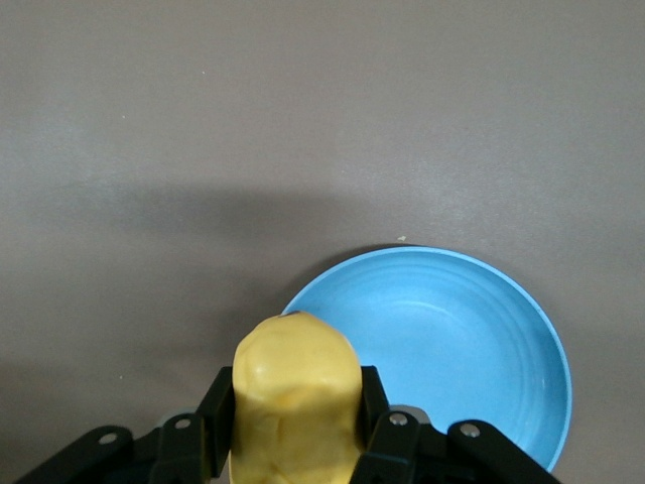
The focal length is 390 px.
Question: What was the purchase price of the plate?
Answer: The photo cannot tell.

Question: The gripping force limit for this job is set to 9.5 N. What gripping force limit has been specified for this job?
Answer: The specified gripping force limit is 9.5 N.

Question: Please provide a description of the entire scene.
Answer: A black gripper holds a smooth, rounded yellow object near the bottom of the view. A round blue plate lies beside it on a plain grey surface, and soft shadows fall across the surface to the left.

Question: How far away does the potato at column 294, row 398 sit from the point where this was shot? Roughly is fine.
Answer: around 5 inches

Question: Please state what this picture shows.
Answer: The picture shows a black gripper grasping a rounded yellow object beside a blue plate on a grey surface.

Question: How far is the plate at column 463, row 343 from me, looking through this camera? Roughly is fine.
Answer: around 10 inches

